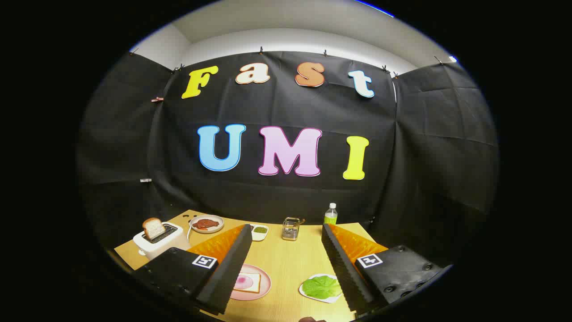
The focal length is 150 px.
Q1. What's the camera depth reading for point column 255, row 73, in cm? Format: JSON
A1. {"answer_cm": 76.1}

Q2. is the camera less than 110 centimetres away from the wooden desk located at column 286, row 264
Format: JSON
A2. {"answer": true}

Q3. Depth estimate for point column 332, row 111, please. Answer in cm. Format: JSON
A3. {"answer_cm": 82.2}

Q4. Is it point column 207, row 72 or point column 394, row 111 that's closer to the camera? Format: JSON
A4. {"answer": "point column 207, row 72"}

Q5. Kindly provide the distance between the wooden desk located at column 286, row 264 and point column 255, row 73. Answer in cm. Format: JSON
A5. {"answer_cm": 120.7}

